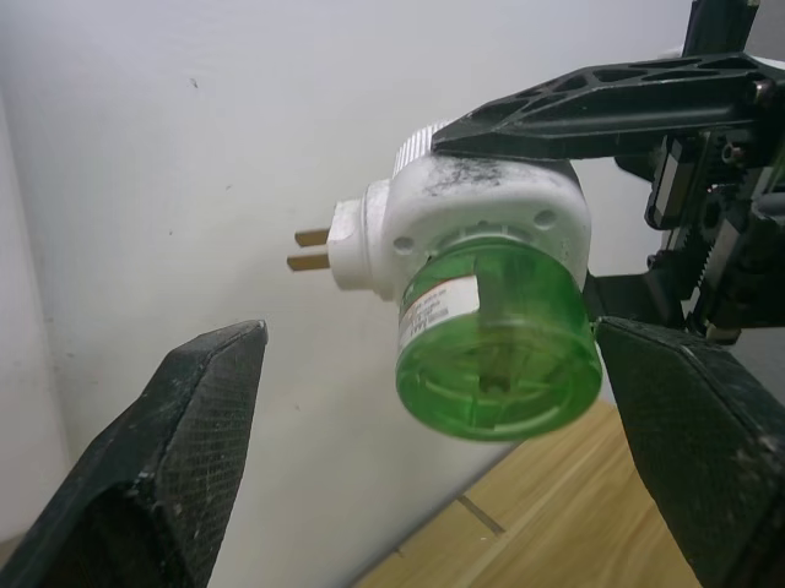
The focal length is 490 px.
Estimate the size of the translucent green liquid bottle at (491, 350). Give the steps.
Physical size ≈ 4.6 cm
Edges: (461, 244), (517, 438)
Size in pixels = sqrt((517 - 461)^2 + (438 - 244)^2) = 202 px
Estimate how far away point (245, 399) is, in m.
0.089
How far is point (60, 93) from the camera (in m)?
0.157
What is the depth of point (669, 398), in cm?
7.6
